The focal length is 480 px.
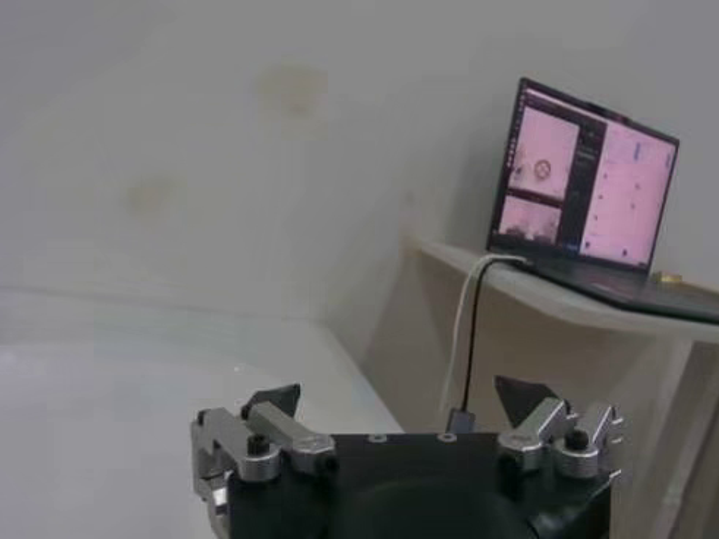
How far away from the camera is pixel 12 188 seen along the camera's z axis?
60.5 cm

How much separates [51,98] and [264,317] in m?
0.386

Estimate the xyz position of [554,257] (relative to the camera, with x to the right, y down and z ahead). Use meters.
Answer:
(0.321, -0.020, 0.782)

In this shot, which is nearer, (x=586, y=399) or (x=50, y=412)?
(x=50, y=412)

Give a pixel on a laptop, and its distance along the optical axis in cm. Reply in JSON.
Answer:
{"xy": [583, 183], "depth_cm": 79.4}

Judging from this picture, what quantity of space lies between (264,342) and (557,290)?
0.366 metres

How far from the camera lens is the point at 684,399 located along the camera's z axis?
0.828m

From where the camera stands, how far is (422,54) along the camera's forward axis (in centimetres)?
74.4

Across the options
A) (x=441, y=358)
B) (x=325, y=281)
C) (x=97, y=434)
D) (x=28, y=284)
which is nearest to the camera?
(x=97, y=434)

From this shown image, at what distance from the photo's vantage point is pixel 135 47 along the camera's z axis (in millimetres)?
619

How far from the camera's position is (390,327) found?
819 mm

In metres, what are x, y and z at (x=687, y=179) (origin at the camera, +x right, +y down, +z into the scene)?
(0.683, -0.187, 0.972)

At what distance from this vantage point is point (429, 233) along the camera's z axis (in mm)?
808

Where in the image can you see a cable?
(472, 331)

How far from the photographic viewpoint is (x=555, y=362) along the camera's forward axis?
3.140 feet

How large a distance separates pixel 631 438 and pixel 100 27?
4.167 feet

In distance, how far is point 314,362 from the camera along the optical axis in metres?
0.599

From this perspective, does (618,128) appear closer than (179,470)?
No

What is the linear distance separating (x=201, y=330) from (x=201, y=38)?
38.0cm
